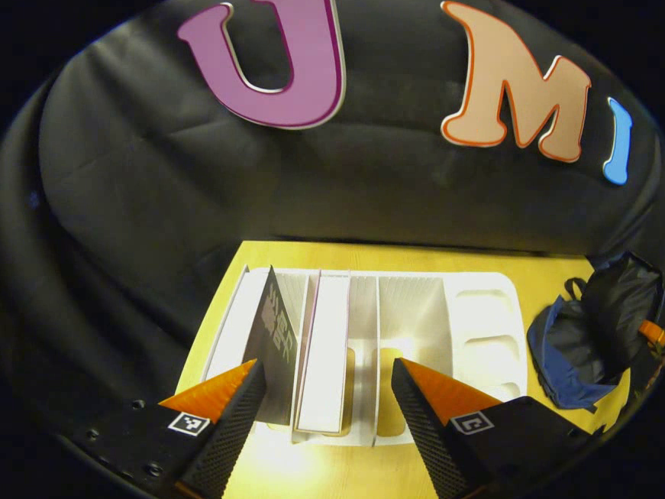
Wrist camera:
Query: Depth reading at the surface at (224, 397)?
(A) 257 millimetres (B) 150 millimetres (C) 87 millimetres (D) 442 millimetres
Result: (C)
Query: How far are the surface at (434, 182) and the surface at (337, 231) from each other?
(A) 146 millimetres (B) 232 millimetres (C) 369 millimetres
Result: (B)
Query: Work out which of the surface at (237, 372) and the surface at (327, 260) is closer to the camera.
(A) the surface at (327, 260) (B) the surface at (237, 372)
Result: (B)
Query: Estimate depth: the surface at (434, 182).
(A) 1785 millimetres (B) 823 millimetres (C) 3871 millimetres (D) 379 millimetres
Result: (D)
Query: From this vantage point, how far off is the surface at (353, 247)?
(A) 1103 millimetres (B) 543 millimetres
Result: (B)
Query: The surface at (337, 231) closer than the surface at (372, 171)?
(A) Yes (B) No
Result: (B)
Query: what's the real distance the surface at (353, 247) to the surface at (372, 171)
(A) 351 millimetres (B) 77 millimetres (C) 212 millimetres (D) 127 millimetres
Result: (C)
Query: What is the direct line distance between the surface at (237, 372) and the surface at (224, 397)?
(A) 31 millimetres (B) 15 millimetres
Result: (A)
